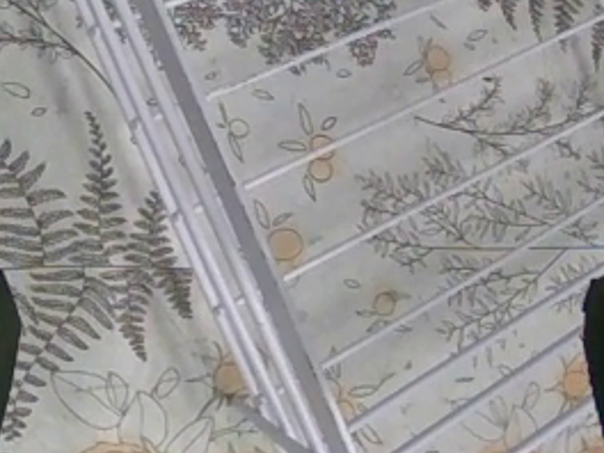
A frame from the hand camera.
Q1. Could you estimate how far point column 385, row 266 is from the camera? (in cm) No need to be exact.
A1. about 35 cm

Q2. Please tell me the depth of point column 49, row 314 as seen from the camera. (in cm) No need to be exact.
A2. about 29 cm

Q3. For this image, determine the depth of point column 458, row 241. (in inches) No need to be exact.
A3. about 14 in

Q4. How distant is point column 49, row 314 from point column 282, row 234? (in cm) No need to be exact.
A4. about 8 cm

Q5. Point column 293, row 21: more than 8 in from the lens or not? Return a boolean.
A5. true

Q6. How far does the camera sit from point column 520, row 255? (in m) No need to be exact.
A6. about 0.37 m

